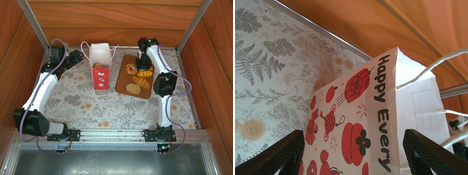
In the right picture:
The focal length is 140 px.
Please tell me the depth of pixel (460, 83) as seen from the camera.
0.756m
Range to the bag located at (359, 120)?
0.192m
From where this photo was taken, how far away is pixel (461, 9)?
0.398m
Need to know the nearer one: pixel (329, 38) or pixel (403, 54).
Pixel (403, 54)
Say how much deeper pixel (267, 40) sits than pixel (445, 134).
0.115m
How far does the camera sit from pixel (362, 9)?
0.429m
